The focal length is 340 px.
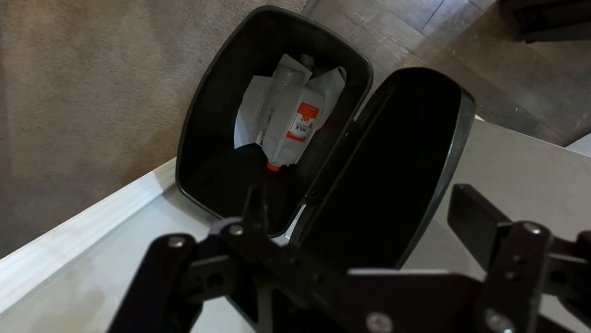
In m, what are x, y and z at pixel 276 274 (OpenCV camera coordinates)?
(-0.005, 0.028, 0.087)

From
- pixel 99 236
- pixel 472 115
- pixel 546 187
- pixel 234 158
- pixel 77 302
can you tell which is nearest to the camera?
pixel 472 115

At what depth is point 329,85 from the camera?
886 millimetres

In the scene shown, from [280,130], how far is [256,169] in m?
0.128

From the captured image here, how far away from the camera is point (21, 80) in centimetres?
118.2

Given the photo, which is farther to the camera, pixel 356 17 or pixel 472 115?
pixel 356 17

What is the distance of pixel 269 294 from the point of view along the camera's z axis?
0.316ft

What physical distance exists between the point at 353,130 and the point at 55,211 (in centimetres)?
128.0

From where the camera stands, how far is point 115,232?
549 millimetres

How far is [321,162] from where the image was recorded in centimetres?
64.4

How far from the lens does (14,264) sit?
0.413m

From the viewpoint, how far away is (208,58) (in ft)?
3.701

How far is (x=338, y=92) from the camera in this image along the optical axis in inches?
33.93

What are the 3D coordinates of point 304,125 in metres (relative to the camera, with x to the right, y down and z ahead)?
(0.020, -0.113, 0.914)

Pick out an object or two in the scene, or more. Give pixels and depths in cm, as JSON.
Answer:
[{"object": "lid", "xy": [383, 171], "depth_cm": 49.3}, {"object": "milk bottle", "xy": [295, 125], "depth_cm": 90.5}]

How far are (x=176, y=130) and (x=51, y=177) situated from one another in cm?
53.6

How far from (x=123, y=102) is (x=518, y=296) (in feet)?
4.307

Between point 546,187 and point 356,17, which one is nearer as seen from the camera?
point 546,187
